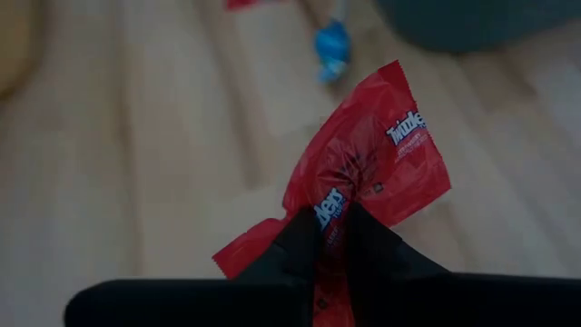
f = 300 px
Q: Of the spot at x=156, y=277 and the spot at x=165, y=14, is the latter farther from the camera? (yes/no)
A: yes
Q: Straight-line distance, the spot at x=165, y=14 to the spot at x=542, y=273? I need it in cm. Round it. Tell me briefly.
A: The spot at x=165, y=14 and the spot at x=542, y=273 are 29 centimetres apart.
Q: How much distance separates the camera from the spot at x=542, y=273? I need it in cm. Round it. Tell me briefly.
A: The distance between the lens and the spot at x=542, y=273 is 12 centimetres.
